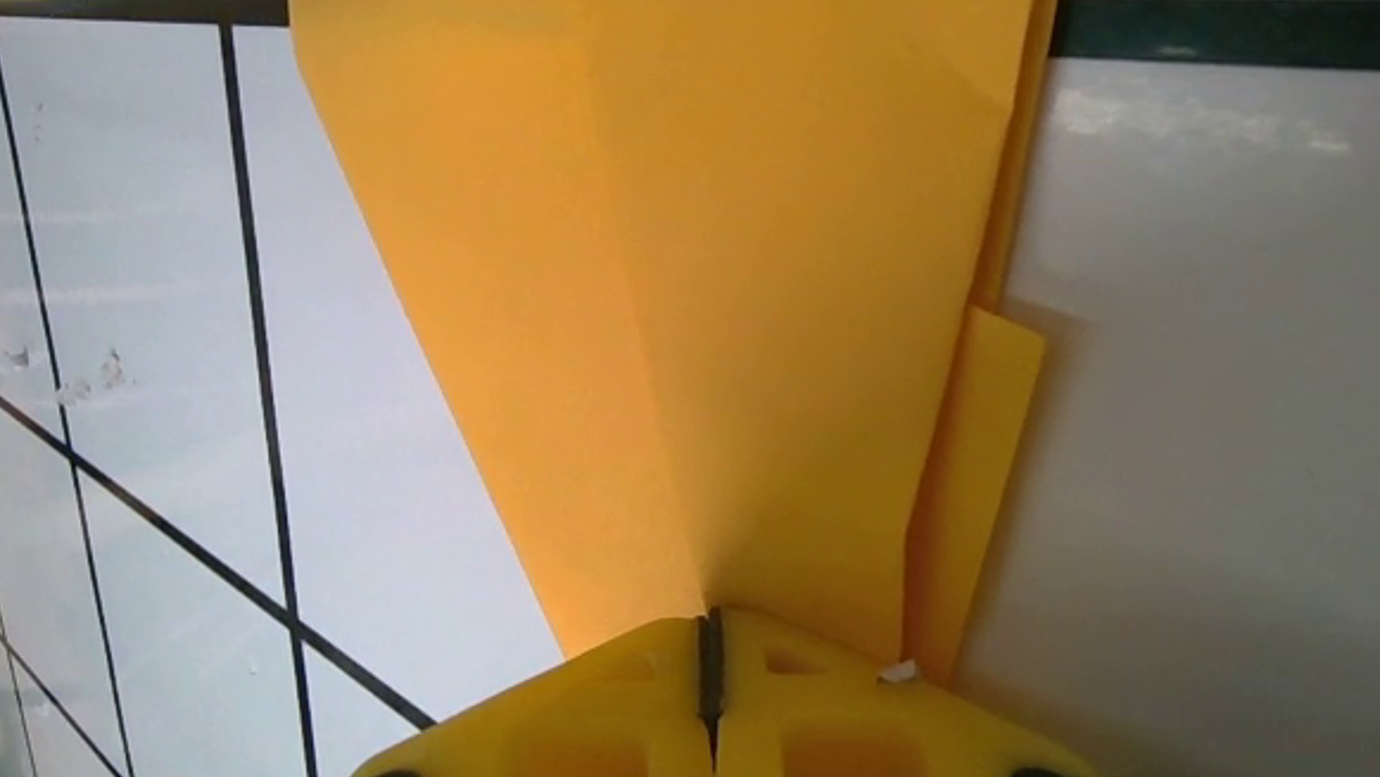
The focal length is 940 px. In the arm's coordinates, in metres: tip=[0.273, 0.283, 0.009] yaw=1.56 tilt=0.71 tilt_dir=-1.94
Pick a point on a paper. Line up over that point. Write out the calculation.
Paper: pixel (744, 174)
Where the gripper would land: (733, 659)
Error right in the image ≈ 0.004 m
Error up in the image ≈ 0.049 m
Image right, in the arm's axes = (cos(yaw), sin(yaw)) = (cos(1.56), sin(1.56)) = (0.011, 1.000)
Image up, in the arm's axes = (-sin(yaw), cos(yaw)) = (-1.000, 0.011)
Move = error right * image right + error up * image up = 0.004 * (0.011, 1.000) + 0.049 * (-1.000, 0.011) = (-0.049, 0.005) m
Target = tip + move = (0.273, 0.283) + (-0.049, 0.005) = (0.224, 0.288) m
Length of the move = sqrt((-0.049)^2 + 0.005^2) = 0.049 m
Lined up already (within 0.02 m)? 0.049 >= 0.02, so no
